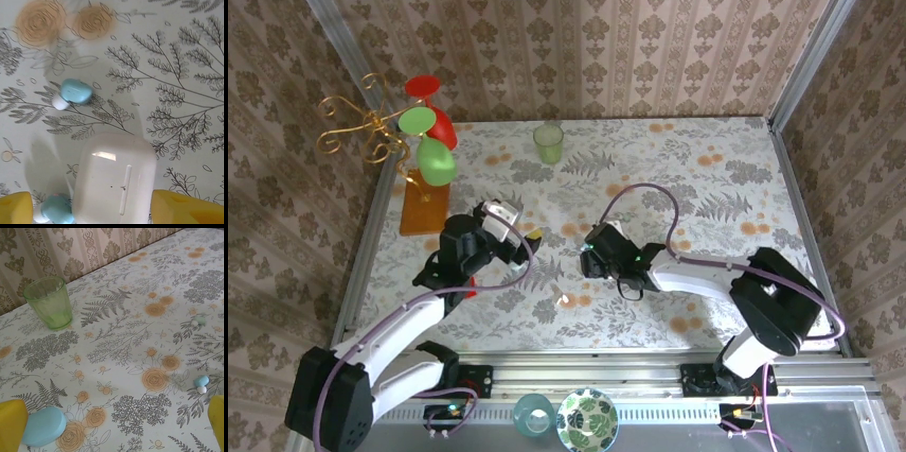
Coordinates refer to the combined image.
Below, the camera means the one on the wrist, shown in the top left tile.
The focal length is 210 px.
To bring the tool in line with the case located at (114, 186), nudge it right.
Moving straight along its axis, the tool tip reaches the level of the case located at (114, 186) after 1.9 centimetres.
